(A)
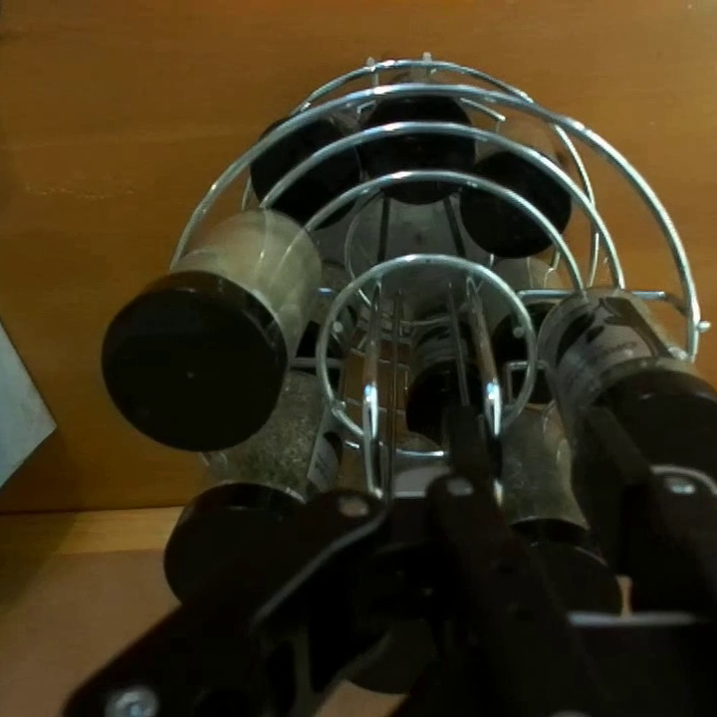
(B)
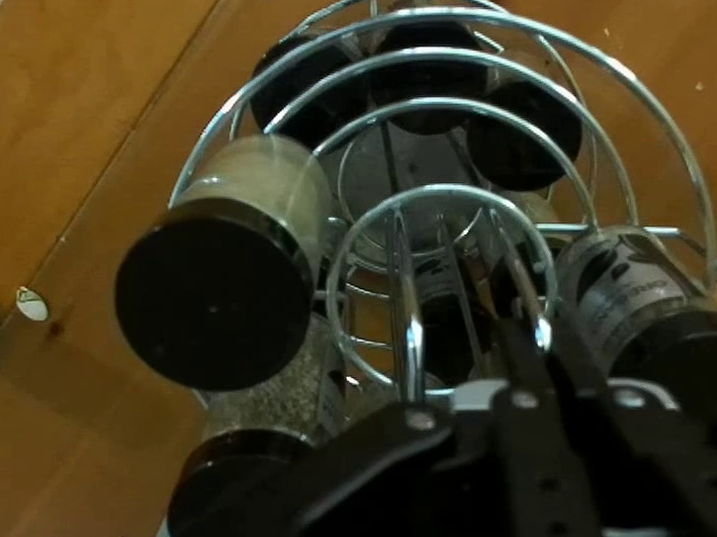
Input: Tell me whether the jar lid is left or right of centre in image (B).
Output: left
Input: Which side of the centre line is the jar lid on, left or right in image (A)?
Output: left
